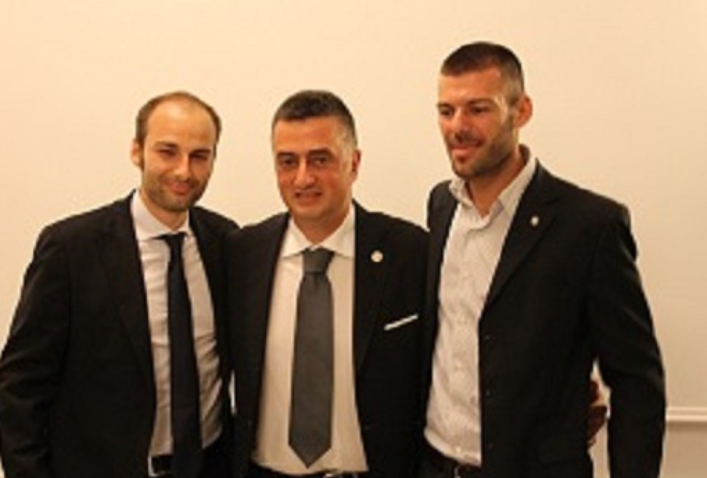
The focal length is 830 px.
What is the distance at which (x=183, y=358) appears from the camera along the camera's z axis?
6.80ft

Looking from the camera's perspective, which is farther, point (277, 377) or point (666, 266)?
point (666, 266)

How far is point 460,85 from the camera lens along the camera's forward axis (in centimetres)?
196

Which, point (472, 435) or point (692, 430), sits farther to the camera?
point (692, 430)

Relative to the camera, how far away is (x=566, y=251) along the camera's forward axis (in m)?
1.90

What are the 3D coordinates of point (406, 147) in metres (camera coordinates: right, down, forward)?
(0.18, -0.30, 2.74)

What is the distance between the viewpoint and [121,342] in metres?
2.04

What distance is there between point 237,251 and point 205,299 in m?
0.16

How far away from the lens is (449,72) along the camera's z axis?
6.51 ft

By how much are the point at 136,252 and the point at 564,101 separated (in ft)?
4.79

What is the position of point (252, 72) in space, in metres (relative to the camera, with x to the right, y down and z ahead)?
(-0.34, -0.56, 2.77)

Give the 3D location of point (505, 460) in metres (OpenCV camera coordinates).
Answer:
(0.34, 0.50, 1.88)

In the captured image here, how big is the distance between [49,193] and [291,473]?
1.41 m

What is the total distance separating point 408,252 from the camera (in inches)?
85.5

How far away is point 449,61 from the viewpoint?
78.6 inches

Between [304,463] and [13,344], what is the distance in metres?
0.78

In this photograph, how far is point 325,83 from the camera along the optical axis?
275 centimetres

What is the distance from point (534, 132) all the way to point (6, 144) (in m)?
1.81

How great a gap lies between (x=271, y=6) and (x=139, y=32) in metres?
0.46

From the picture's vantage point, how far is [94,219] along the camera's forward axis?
211cm

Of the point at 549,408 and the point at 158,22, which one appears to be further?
the point at 158,22
